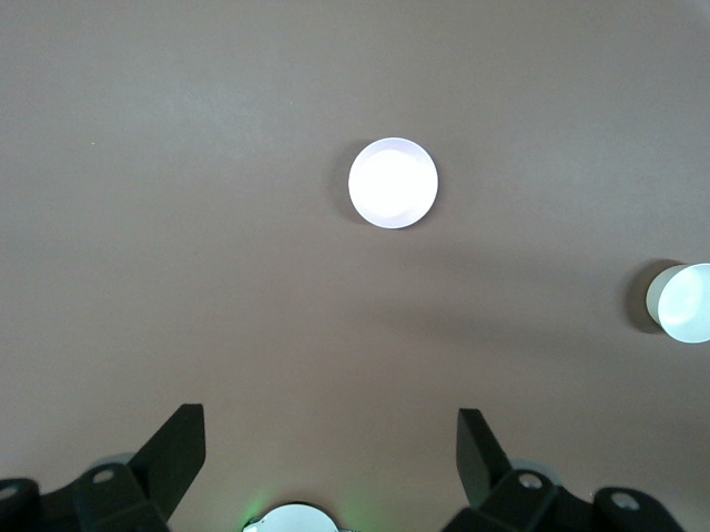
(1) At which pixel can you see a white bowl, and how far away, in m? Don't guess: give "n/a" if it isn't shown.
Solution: (682, 302), 0.63 meters
